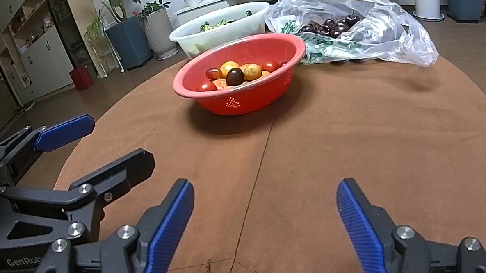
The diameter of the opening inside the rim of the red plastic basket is 18.4 cm.
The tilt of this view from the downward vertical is 54 deg.
